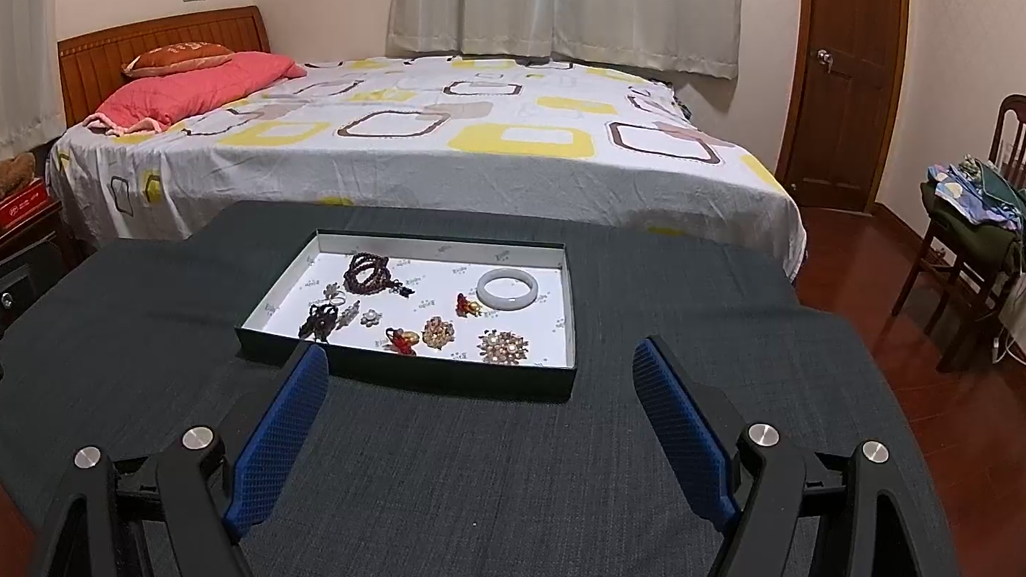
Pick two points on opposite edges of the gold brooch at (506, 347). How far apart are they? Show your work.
Real span ≈ 4.8 cm
Endpoints: (478, 346), (528, 349)
Span in the image = √((528 − 478)² + (349 − 346)²) = 50 px
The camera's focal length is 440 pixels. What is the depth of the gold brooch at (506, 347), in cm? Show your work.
Distance from the camera = focal length × real span ÷ span in the image = 440 × 4.8 ÷ 50 = 42.2 cm
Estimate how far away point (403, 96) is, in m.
1.20
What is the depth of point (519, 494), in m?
0.28
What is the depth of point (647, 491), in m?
0.27
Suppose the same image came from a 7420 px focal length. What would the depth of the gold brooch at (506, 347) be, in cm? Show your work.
Distance from the camera = focal length × real span ÷ span in the image = 7420 × 4.8 ÷ 50 = 712.3 cm
